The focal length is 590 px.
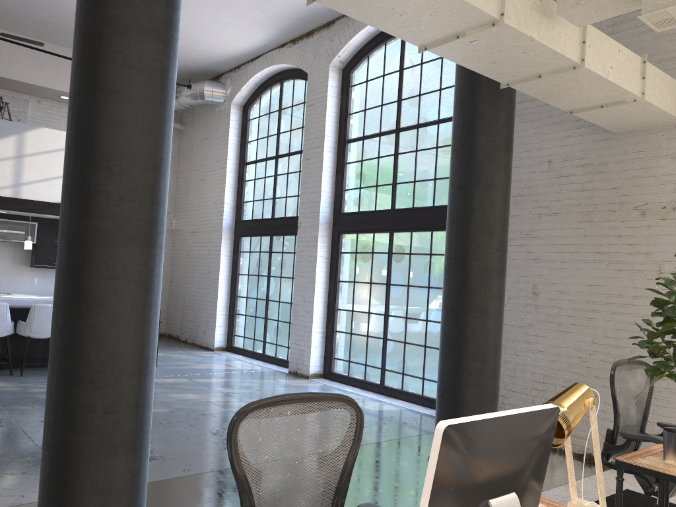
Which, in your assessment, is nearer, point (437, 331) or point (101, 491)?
point (101, 491)

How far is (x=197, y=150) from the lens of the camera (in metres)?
12.2

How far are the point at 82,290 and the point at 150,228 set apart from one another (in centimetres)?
45

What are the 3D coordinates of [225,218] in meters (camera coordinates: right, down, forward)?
(-2.14, -0.85, 11.16)

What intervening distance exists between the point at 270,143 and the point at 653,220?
7.04 meters

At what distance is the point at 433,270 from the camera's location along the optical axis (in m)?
7.40

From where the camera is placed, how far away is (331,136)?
351 inches

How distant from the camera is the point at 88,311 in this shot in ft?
9.36

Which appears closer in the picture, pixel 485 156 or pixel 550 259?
pixel 485 156

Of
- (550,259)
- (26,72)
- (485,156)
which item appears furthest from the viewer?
(26,72)

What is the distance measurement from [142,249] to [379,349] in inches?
216

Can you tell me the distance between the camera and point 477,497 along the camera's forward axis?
4.53 ft

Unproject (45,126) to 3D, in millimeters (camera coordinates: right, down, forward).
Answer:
(-5625, -2615, 11247)

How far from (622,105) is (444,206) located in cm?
289

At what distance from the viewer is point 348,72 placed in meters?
8.90

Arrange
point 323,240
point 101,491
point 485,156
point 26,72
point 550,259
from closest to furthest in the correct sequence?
point 101,491 → point 485,156 → point 550,259 → point 323,240 → point 26,72

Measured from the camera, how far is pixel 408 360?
7.62m

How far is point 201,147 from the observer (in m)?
12.1

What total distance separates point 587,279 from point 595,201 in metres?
0.73

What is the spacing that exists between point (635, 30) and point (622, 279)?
2265mm

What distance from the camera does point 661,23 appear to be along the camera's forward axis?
9.96 ft

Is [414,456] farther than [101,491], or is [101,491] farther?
[414,456]

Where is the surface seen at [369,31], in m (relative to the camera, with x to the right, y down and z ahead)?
(0.45, -3.30, 8.35)
